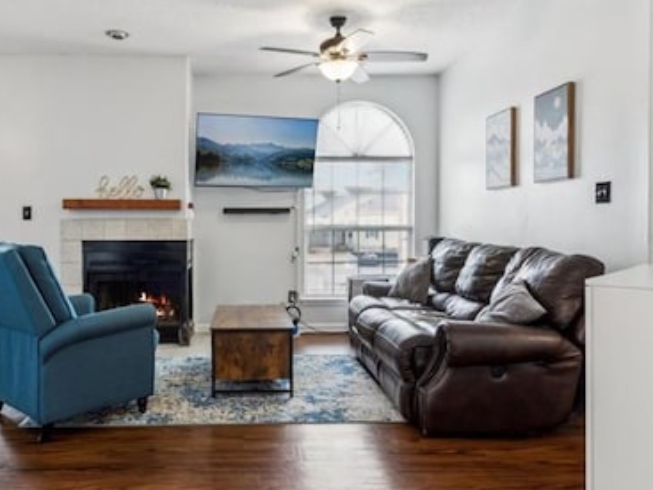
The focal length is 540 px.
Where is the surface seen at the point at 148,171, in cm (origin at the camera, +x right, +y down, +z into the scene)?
(-177, -72, 515)

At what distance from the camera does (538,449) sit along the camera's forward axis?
3.01m

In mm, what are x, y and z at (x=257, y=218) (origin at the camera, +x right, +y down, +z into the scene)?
(-771, -292, 5792)

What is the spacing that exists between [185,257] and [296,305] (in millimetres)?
1223

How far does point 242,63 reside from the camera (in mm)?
5357

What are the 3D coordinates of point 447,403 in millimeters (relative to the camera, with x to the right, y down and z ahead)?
(635, 853, 3041)

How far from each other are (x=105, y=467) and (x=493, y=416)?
204 cm

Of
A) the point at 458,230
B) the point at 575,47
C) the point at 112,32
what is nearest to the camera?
the point at 575,47

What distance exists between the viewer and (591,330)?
1830mm

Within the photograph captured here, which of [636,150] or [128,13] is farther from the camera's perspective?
[128,13]

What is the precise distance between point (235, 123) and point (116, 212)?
154 cm

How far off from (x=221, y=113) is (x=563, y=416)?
13.8 ft

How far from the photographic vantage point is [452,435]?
3107 mm

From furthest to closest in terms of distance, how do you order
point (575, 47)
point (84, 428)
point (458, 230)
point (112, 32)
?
1. point (458, 230)
2. point (112, 32)
3. point (575, 47)
4. point (84, 428)

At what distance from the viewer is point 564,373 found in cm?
315

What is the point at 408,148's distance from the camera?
618cm

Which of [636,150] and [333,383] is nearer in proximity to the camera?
[636,150]

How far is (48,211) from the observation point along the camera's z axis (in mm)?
4998

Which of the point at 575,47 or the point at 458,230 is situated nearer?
the point at 575,47

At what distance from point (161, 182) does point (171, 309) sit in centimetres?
123

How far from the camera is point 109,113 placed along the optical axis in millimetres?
5050

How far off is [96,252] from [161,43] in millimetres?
2064

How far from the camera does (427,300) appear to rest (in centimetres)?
474
